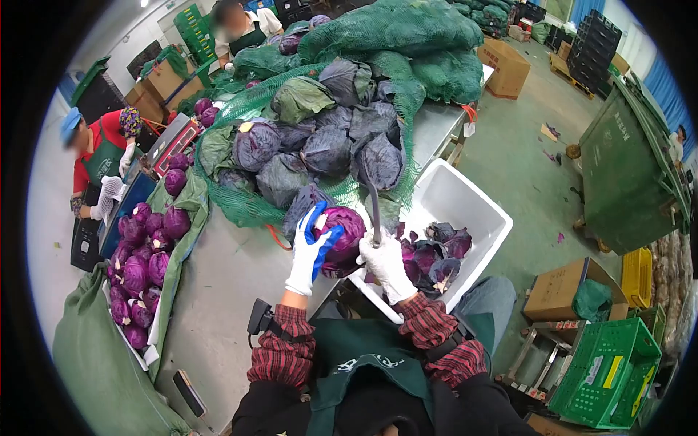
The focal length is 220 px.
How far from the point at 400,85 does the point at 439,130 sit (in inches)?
7.87

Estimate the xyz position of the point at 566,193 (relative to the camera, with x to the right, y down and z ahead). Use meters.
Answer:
(1.789, -0.322, 1.411)

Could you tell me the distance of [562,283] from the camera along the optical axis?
0.853 metres

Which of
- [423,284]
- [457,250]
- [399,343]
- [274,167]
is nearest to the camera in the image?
[274,167]

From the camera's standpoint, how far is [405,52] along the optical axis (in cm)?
54.1

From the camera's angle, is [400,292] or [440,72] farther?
[440,72]

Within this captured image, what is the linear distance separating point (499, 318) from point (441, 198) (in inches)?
25.04

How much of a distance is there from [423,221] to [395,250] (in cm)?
71.3

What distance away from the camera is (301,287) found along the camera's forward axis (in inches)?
15.11

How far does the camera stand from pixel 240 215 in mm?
481

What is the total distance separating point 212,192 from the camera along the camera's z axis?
18.92 inches

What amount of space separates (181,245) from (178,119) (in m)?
0.753

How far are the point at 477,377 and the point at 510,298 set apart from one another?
29.4 centimetres

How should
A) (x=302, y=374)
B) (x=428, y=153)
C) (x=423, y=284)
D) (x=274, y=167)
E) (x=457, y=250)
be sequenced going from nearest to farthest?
(x=302, y=374), (x=274, y=167), (x=428, y=153), (x=423, y=284), (x=457, y=250)

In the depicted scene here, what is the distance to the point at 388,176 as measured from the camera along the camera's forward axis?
493 mm

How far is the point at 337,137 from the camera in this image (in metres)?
0.526

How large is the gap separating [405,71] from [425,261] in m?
0.724

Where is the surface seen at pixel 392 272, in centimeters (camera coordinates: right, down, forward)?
(4.2, 7.6, 38.5)

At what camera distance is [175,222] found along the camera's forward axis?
0.498 metres

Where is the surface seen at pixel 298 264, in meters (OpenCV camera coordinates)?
(-0.129, 0.063, 0.393)

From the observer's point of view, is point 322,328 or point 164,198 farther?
point 164,198

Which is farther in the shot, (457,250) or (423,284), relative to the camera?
(457,250)

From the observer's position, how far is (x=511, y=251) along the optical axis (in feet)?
4.245
